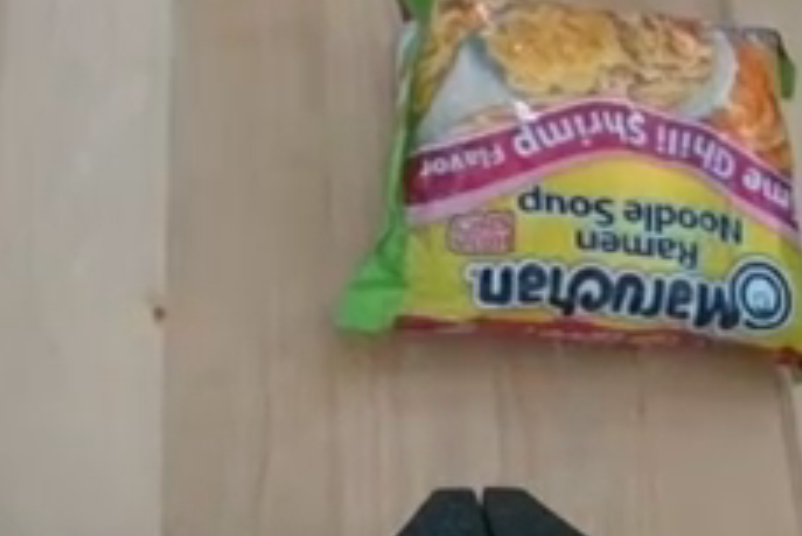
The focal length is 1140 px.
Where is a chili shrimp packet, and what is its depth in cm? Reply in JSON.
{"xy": [590, 225], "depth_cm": 30.9}
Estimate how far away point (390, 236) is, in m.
0.31
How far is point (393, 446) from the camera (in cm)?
31.1
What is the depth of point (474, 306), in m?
0.30
